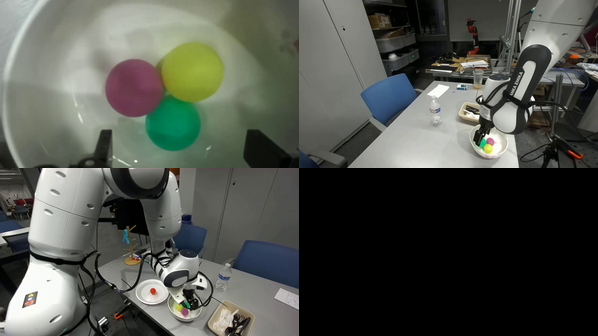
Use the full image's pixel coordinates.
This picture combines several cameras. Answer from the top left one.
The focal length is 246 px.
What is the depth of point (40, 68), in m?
0.154
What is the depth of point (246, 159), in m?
0.158
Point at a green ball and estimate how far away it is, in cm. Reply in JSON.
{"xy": [172, 123], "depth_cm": 16.9}
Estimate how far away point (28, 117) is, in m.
0.155
